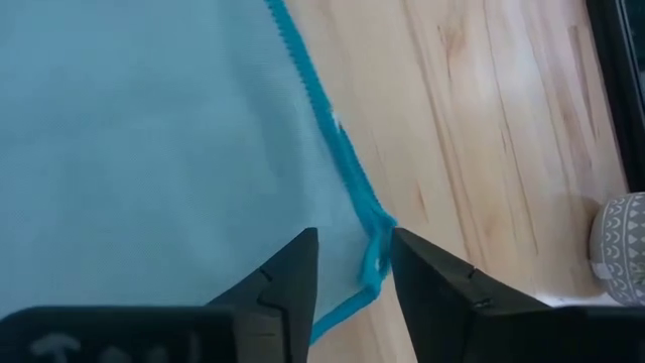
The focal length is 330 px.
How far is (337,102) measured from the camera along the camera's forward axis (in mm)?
154

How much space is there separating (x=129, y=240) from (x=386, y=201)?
0.364 ft

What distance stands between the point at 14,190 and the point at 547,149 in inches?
11.92

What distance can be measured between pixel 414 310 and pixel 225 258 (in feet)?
0.231

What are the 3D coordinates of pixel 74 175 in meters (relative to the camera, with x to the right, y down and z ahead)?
(-0.079, -0.002, 0.102)

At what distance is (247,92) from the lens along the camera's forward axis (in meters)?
0.133

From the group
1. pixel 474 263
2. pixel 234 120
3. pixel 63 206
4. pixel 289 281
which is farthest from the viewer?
pixel 474 263

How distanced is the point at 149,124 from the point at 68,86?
0.025 metres

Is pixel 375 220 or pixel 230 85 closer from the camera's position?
pixel 230 85

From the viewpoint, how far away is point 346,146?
15.4cm

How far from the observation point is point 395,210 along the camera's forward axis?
16.6 centimetres

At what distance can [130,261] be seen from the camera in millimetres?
107

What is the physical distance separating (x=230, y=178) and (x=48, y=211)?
0.183 ft

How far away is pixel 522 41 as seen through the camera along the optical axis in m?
0.244

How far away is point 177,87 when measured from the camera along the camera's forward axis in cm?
12.0

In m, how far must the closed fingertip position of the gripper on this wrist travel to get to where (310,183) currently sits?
0.042

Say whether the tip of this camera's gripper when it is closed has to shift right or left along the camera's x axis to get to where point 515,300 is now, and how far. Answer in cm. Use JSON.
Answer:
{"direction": "right", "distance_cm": 2.6}

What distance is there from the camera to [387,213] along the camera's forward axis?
16.3cm

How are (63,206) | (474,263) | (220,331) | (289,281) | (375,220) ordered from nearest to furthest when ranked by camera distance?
(220,331)
(289,281)
(63,206)
(375,220)
(474,263)

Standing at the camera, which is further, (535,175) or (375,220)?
(535,175)

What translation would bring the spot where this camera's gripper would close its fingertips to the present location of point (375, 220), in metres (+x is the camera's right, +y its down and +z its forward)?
(0.014, -0.001, 0.048)

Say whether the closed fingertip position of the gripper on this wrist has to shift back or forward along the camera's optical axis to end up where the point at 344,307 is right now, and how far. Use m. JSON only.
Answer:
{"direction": "forward", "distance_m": 0.036}

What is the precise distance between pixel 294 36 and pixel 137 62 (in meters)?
0.066

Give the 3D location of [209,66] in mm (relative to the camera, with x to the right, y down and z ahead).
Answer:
(-44, -45, 126)

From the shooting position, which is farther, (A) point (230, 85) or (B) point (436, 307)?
(A) point (230, 85)

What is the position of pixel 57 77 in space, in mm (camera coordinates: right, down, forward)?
(-84, -33, 102)

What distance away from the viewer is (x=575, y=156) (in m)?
0.268
